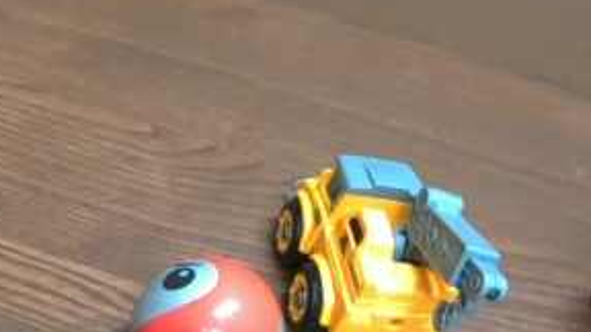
closer to camera: point (345, 146) or point (185, 314)?
Answer:
point (185, 314)
closer to camera: point (351, 224) or point (479, 292)?
Answer:
point (479, 292)
closer to camera: point (15, 238) or point (329, 23)?
Answer:
point (15, 238)
Determine the distance from point (329, 23) to point (351, 224). Roughly is fine.
Answer:
334 mm
What depth does the camera see point (134, 222) at? Roughly is fine.
Answer:
331 mm
